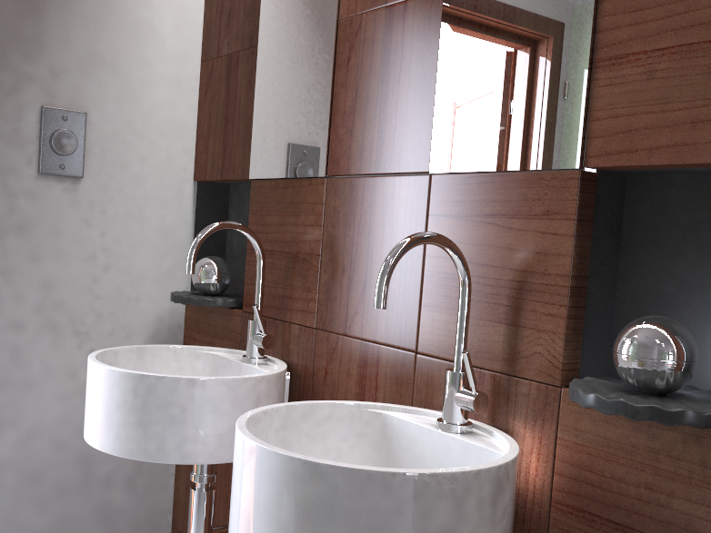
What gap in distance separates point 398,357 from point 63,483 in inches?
41.7

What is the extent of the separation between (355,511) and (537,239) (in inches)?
19.8

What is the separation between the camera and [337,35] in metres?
1.66

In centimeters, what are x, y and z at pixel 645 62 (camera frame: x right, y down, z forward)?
(39, -27, 110)

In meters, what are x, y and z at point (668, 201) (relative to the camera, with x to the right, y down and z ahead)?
(0.45, -0.09, 1.19)

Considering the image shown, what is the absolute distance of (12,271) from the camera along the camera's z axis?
6.24 feet

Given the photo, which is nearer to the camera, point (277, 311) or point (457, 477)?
point (457, 477)

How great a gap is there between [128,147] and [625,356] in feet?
4.73

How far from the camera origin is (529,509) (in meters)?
1.22

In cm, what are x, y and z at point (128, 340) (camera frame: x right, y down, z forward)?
(-60, 19, 210)

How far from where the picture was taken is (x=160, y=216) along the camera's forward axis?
2125mm

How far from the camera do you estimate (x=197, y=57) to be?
7.08ft

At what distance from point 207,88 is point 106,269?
1.78ft

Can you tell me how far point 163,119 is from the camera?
211 cm

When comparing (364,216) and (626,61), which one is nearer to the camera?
(626,61)

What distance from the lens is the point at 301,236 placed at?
1.74m

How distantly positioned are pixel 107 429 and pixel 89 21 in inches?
40.9

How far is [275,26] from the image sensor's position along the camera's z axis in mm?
1851

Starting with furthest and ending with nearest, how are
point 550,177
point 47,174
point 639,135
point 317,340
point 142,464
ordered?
point 142,464, point 47,174, point 317,340, point 550,177, point 639,135

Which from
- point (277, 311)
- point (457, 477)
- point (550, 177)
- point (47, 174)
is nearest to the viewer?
point (457, 477)

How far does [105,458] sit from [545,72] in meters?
1.50

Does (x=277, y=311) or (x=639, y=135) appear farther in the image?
(x=277, y=311)

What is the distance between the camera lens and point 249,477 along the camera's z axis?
1074 millimetres
